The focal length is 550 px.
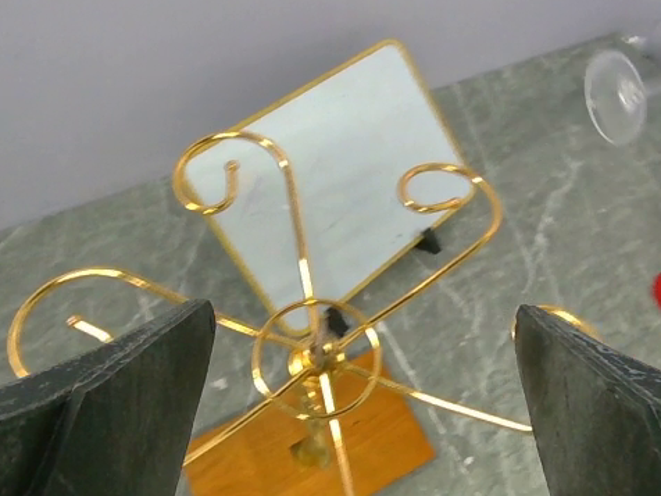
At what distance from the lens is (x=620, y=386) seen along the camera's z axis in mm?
87

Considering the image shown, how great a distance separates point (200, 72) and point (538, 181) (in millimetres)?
436

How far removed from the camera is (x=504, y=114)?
0.75 metres

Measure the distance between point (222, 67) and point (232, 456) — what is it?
39.1 centimetres

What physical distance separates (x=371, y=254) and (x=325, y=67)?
9.21 inches

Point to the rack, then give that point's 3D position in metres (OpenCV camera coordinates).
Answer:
(322, 356), at (-0.003, 0.048, 0.241)

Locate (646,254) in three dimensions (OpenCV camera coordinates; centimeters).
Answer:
(39.3, 0.9, 64.7)

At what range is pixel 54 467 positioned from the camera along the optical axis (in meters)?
0.08

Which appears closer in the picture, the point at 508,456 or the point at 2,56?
the point at 2,56

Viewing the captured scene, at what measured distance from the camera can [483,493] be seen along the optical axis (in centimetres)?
51.0

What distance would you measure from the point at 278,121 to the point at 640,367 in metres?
0.49

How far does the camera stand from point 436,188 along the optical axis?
633 millimetres

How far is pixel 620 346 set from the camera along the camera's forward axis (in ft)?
1.93

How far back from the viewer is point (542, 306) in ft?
2.00

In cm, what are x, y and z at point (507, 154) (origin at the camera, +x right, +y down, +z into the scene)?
(23.9, -12.5, 71.7)

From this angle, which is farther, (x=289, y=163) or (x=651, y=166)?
(x=651, y=166)

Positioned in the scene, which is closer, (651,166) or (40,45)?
(40,45)

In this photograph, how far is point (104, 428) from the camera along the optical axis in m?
0.09
